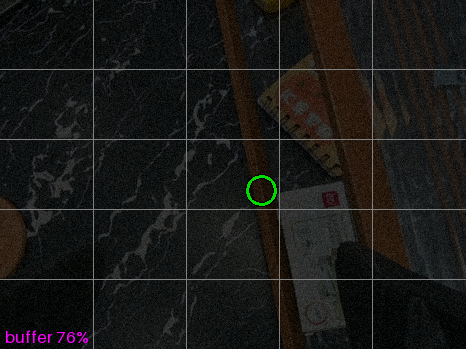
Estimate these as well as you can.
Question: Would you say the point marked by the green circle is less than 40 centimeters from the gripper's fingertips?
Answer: yes

